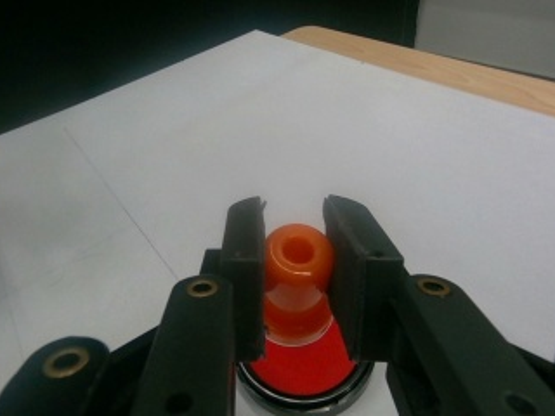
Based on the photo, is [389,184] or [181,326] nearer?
[181,326]

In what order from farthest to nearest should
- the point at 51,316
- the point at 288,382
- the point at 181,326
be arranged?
the point at 51,316, the point at 288,382, the point at 181,326

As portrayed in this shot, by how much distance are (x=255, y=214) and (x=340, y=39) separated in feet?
1.621

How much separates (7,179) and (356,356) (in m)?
0.365

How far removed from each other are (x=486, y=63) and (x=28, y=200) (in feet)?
5.549

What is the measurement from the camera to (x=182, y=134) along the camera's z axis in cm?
35.2

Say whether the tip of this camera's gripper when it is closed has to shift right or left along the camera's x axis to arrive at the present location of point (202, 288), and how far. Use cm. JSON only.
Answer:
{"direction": "left", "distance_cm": 1.8}

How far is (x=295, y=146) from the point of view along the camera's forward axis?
12.44 inches

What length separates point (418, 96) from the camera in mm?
350

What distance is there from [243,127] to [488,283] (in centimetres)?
23.4

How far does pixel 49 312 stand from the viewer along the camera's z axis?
0.719 feet

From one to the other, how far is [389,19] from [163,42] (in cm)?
116.1

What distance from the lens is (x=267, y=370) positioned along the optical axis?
16.7cm

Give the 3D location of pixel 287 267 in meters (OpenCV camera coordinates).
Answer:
(0.002, 0.014, 0.089)

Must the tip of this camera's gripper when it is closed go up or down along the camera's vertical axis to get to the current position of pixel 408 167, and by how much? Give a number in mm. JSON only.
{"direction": "up", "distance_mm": 38}

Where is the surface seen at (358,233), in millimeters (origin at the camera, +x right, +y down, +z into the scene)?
(18, 6, 84)

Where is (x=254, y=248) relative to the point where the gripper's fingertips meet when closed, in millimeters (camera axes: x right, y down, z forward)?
(-9, 0, -34)

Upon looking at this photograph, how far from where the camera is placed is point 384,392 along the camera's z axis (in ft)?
0.547

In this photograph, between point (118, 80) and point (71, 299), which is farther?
point (118, 80)

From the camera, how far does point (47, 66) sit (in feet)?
1.486

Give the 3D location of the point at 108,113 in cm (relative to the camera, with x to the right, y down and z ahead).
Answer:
(-18.3, -10.2, 39.8)

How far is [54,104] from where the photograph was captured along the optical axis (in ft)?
1.527

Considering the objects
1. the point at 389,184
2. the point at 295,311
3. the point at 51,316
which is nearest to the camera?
the point at 295,311

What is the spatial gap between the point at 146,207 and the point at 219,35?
432 millimetres

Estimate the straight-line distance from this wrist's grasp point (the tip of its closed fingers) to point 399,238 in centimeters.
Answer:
13.6

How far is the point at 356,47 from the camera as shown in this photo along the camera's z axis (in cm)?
49.3

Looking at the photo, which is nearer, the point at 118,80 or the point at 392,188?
the point at 392,188
